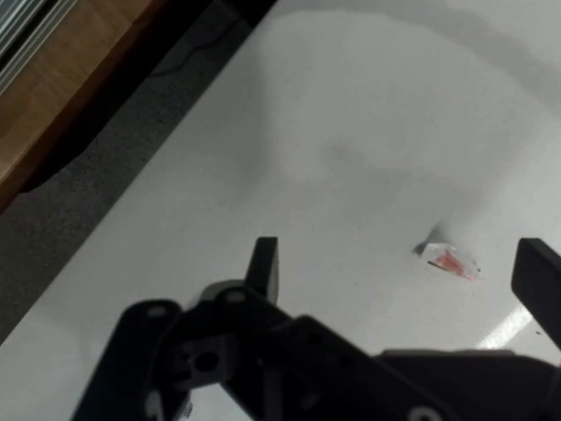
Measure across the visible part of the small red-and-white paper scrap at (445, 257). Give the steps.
Actual size: about 2.6 cm
Edge pixels: (425, 248), (478, 271)
Size in pixels = sqrt((478 - 425)^2 + (271 - 248)^2) = 58 px
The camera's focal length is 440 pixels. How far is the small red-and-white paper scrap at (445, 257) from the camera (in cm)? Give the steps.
Depth = focal length * actual size / size in pixels = 440 * 2.6 / 58 = 19.7 cm
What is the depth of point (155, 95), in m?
1.058
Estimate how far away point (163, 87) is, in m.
1.051
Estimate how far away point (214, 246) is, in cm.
20.4
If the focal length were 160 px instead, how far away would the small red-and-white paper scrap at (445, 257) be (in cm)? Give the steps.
Depth = focal length * actual size / size in pixels = 160 * 2.6 / 58 = 7.2 cm
